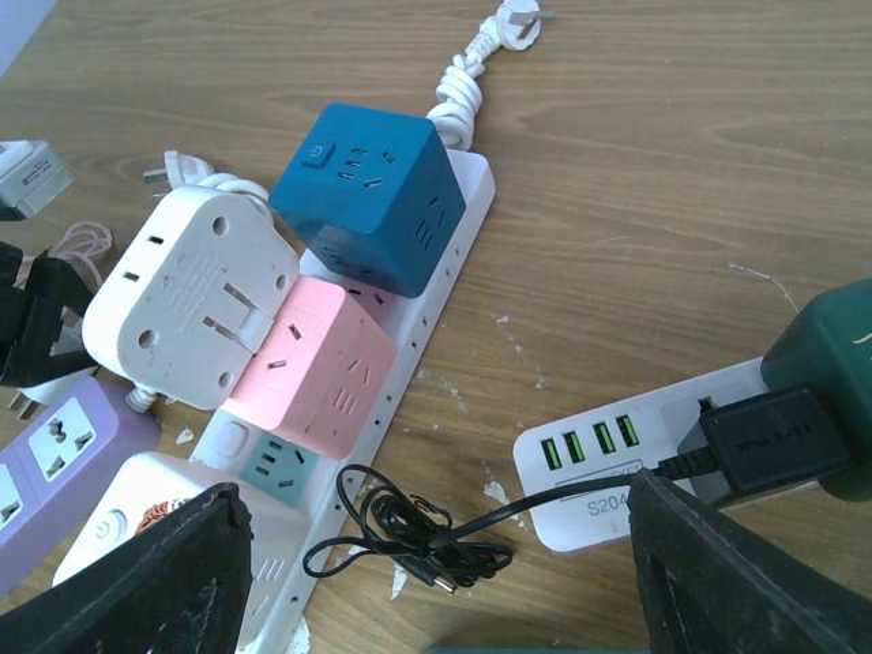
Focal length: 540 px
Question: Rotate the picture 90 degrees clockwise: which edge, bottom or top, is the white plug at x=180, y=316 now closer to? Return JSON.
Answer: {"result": "top"}

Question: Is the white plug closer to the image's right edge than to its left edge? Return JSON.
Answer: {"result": "no"}

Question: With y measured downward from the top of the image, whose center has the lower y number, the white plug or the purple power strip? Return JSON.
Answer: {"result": "the white plug"}

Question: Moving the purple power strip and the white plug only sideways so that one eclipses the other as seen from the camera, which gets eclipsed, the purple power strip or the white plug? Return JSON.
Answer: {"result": "the purple power strip"}

